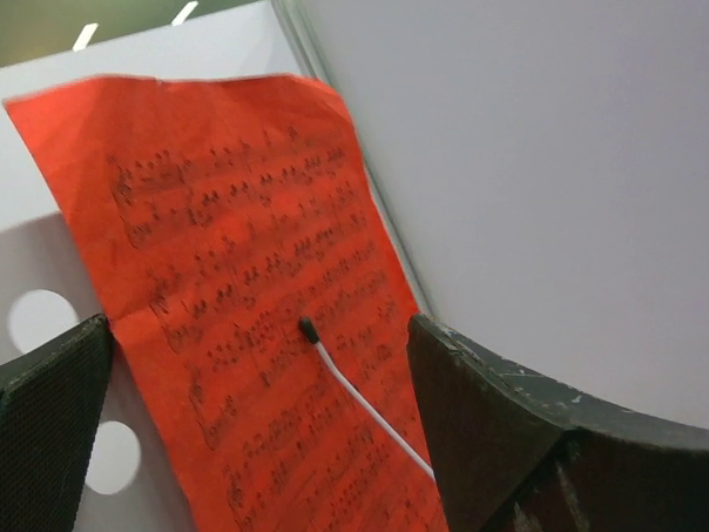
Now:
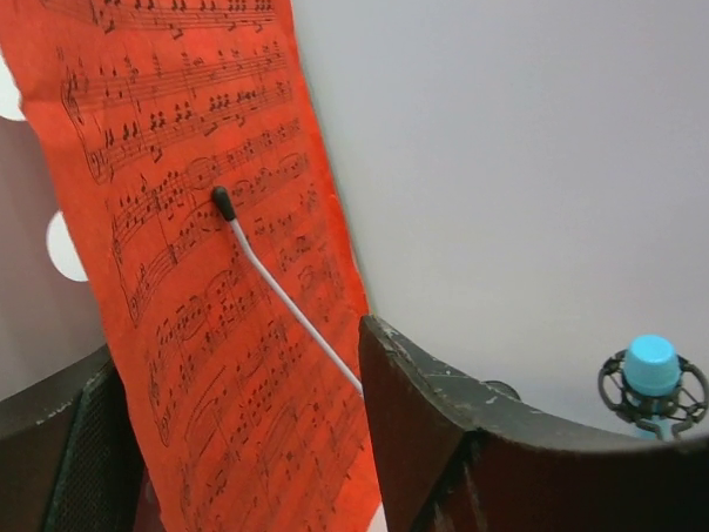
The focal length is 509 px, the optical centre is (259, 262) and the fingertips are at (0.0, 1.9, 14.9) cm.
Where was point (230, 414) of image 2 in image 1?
[322, 512]
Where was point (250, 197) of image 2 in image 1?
[331, 319]
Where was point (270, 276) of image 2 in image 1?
[352, 386]
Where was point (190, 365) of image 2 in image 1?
[283, 470]
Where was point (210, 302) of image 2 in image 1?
[300, 414]
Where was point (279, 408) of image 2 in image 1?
[371, 505]
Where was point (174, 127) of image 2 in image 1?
[265, 276]
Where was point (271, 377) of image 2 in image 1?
[361, 477]
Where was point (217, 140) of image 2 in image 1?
[301, 277]
